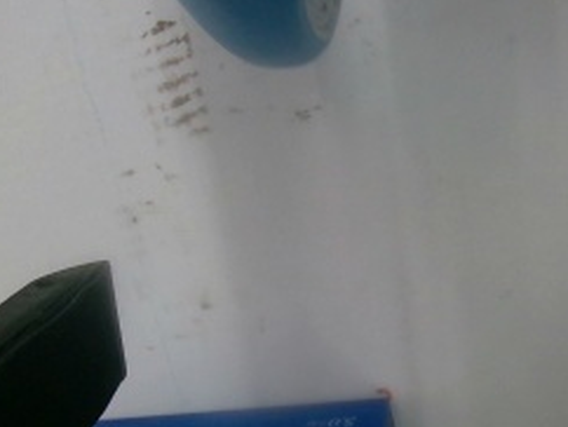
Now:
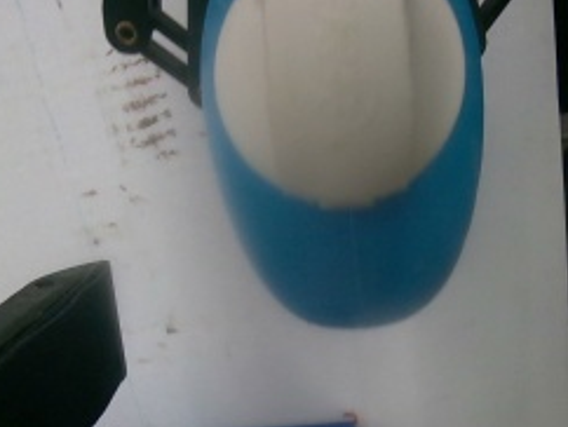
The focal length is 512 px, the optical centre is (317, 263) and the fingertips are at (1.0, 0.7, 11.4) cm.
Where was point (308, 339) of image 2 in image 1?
[340, 313]
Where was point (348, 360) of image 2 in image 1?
[381, 334]
